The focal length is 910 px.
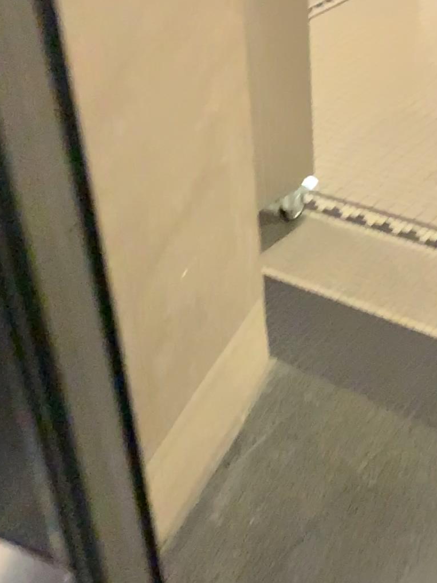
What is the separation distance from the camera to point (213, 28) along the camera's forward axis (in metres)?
1.44

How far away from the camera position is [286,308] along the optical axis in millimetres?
2101

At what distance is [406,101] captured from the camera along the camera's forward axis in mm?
3071

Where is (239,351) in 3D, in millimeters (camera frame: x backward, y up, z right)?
(-1825, -118, 42)

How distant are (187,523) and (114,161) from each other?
0.70 m

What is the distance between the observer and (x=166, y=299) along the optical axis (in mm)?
1439

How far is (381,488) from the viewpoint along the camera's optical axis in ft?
5.36

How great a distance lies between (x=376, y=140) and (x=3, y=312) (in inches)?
83.2

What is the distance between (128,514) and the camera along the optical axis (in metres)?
1.24

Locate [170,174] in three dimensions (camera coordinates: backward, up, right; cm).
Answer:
(-138, 18, -7)

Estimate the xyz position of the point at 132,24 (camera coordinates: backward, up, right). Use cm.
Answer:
(-121, 35, -11)

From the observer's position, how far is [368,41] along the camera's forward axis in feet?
11.8

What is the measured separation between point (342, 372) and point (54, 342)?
1005 mm

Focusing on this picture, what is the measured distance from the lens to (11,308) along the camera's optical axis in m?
0.91

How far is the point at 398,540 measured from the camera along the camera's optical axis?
154 centimetres
